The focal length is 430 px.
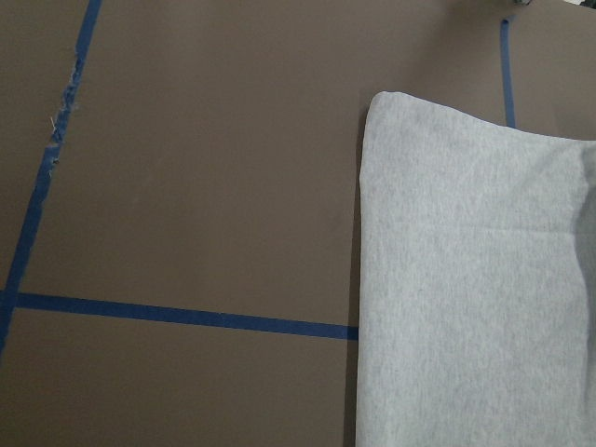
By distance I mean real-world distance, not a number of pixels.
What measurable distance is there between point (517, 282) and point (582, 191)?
12.9cm

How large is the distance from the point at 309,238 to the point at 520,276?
0.19 metres

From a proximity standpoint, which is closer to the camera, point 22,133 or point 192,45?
point 22,133

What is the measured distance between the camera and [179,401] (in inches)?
11.45

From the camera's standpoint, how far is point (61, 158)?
12.69 inches

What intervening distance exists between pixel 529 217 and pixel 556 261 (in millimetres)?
45

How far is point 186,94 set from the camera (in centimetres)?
36.0

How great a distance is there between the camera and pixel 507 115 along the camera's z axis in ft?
1.41

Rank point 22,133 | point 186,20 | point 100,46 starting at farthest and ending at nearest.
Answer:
point 186,20 → point 100,46 → point 22,133

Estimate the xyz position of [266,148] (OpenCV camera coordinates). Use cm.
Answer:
(-2.6, -6.5, 36.1)

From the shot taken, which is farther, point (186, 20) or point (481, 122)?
point (481, 122)

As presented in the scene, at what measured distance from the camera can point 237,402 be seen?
298 mm

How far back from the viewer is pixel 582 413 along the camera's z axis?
0.35m

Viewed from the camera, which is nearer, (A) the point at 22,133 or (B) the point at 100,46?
(A) the point at 22,133

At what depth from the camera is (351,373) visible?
0.32 m

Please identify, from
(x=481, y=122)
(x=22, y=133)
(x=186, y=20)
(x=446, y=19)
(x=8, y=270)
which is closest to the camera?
(x=8, y=270)

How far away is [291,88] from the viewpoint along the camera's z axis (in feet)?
1.26

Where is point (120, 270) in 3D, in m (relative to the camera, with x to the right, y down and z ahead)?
(-0.126, 0.032, 0.308)

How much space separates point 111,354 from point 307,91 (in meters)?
0.26

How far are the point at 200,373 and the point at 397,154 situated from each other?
244 millimetres

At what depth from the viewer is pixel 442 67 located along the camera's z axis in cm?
42.9

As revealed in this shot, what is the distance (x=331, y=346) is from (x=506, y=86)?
0.32 metres

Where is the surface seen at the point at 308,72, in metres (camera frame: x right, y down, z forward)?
(0.009, -0.140, 0.393)
